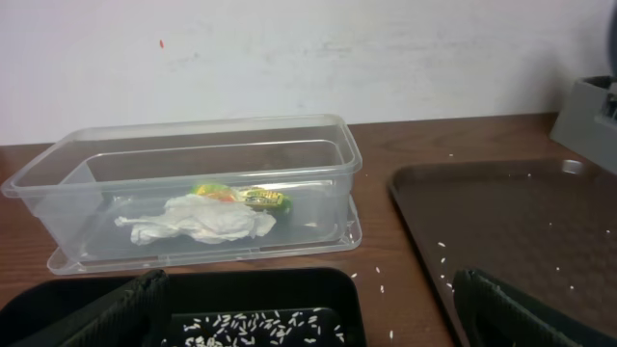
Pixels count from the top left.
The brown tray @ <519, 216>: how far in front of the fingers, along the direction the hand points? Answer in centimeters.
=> 23.4
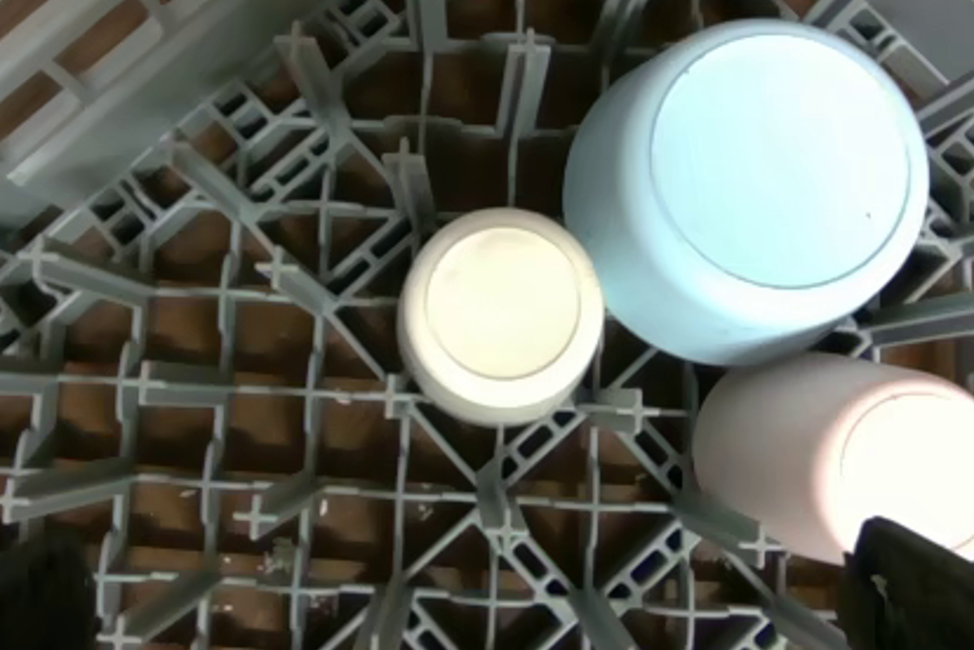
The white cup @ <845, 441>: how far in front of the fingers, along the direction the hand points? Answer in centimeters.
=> 11.3
